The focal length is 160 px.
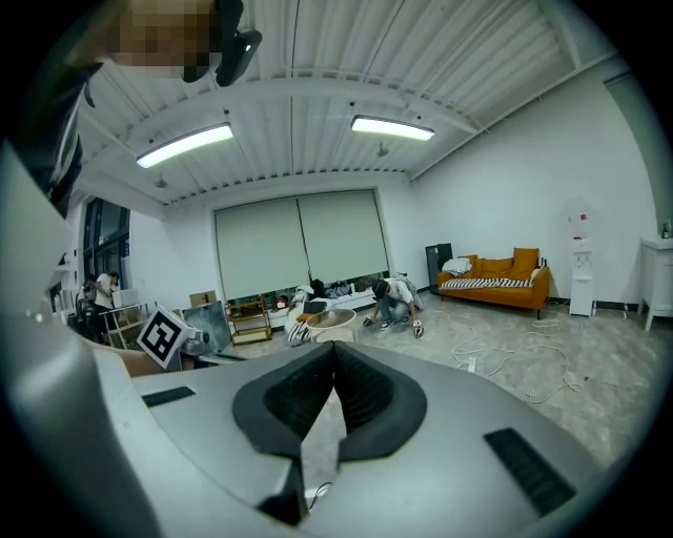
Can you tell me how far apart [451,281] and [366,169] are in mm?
2811

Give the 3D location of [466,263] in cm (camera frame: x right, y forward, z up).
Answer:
(228.2, 236.0, 6.5)

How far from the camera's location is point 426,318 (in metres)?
2.149

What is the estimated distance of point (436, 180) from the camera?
9.256ft

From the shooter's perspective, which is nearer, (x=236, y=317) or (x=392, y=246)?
(x=236, y=317)

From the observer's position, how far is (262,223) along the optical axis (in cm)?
297.0

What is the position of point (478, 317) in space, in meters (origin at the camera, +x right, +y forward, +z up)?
(1.903, 1.662, -0.685)

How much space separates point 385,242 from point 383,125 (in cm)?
235.0

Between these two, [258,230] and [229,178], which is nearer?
[229,178]

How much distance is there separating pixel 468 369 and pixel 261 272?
3340mm

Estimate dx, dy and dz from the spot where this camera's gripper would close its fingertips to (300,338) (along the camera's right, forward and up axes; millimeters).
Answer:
(-504, 1968, -950)

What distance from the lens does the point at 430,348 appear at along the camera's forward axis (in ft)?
4.757

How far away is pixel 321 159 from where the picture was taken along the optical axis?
2.494 meters

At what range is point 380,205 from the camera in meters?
3.340

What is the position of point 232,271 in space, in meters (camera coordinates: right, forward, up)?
(-2.046, 2.810, -0.093)

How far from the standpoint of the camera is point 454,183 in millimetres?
2448

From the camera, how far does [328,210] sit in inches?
128.18

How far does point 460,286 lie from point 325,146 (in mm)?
3097

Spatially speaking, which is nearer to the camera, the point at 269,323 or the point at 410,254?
the point at 269,323

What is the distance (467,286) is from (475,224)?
3.826 ft

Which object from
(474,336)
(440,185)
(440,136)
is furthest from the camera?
(440,185)

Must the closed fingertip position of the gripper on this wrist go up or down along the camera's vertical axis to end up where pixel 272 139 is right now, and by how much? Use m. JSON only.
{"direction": "up", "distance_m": 1.808}

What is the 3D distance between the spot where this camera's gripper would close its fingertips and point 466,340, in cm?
200.7

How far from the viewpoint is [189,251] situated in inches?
96.47

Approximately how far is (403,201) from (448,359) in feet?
10.887

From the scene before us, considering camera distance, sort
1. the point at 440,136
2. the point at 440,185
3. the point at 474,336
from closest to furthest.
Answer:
the point at 474,336 → the point at 440,136 → the point at 440,185

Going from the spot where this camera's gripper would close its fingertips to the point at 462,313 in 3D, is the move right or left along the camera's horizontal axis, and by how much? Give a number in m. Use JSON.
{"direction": "right", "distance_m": 1.843}
